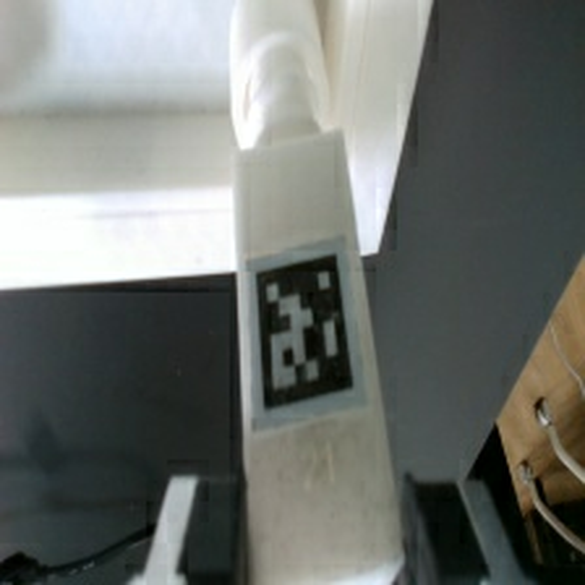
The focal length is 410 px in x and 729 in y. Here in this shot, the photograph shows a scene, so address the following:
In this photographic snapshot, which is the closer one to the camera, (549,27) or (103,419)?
(549,27)

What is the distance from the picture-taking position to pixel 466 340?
0.911ft

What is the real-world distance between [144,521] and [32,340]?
5.75 inches

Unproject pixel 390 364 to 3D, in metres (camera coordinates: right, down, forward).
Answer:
(0.063, 0.029, 0.277)

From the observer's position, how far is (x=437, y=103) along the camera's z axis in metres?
0.18

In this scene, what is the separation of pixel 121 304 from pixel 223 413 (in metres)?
0.09

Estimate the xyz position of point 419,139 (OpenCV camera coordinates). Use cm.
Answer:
(5.7, -3.9, 19.3)

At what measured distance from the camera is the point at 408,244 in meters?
0.23

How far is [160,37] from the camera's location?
0.15 metres

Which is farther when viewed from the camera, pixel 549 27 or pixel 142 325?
pixel 142 325

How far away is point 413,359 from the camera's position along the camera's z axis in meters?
0.28

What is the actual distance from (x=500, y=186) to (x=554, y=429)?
2112 mm

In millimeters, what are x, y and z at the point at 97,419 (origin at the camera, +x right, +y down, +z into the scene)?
(-125, 46, 260)

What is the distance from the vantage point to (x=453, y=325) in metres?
0.27

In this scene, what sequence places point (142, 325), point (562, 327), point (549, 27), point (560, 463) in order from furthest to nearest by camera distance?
1. point (560, 463)
2. point (562, 327)
3. point (142, 325)
4. point (549, 27)

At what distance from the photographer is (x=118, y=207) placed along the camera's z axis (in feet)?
0.49

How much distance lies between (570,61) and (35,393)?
0.29 meters

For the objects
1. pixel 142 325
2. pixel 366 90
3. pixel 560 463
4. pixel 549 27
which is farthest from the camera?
pixel 560 463

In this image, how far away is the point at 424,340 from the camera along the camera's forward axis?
0.27 meters

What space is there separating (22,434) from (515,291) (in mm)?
311

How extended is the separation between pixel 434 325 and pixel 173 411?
0.17 m

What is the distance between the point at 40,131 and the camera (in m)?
0.15

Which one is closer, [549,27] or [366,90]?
[366,90]
